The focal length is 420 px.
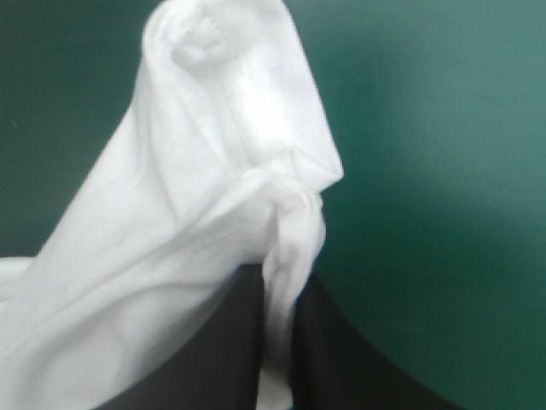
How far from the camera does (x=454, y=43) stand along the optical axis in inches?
3.82

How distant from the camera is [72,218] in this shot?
0.120 metres

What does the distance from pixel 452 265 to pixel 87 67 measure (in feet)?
0.366

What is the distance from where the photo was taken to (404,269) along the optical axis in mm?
117

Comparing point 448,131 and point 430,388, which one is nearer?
point 448,131

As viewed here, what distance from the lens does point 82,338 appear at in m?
0.128

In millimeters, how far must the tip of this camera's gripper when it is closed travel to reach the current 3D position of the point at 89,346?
59

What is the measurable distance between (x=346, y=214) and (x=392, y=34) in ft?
0.152

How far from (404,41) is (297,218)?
1.94 inches

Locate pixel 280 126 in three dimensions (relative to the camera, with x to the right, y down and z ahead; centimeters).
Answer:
(0.2, -1.5, 10.8)

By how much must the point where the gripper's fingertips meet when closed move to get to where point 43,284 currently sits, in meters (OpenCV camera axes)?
(-0.068, -0.003, 0.003)

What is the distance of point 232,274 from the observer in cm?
11.8

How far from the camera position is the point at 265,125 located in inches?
4.26

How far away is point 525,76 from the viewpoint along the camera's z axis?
97mm

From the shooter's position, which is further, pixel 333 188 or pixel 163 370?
pixel 333 188

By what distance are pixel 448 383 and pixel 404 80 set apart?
8.7 centimetres

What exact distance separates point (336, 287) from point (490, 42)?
73 millimetres

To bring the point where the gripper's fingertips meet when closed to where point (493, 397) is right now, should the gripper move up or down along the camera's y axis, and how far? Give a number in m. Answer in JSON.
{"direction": "down", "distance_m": 0.029}

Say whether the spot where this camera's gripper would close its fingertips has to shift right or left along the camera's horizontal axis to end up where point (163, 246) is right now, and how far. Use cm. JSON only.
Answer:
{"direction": "left", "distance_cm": 3.1}

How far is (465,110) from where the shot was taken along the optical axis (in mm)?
101

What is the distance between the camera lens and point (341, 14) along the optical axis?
99 mm

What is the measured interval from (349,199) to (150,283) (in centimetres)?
6.0

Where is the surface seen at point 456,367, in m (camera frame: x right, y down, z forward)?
(0.053, 0.052, 0.122)

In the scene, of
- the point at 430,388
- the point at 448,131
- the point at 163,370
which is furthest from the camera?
the point at 430,388

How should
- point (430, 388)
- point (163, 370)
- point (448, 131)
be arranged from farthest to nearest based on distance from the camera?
point (430, 388) → point (448, 131) → point (163, 370)

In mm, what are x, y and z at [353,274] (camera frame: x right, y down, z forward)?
(23, 25, 119)
